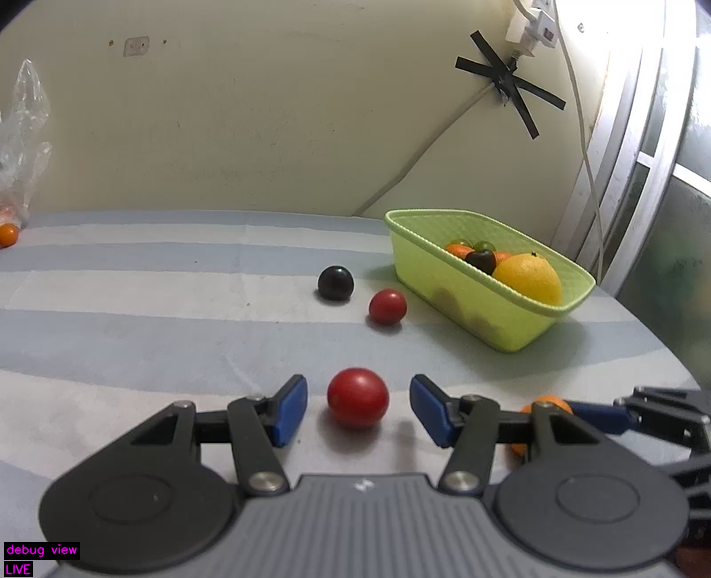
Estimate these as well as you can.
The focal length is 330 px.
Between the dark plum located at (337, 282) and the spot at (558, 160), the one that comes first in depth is the dark plum located at (337, 282).
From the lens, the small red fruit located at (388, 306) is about 22.7 cm away.
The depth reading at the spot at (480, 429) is 8.1 cm.
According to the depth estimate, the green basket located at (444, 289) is 24.9 cm from the camera.
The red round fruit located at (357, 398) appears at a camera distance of 14.1 cm.
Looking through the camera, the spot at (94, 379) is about 13.6 cm away.
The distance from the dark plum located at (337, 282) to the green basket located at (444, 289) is 8.2 cm.
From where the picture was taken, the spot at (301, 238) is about 34.0 cm away.
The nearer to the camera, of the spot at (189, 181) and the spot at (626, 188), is the spot at (189, 181).
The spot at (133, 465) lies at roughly 5.4 cm from the camera.
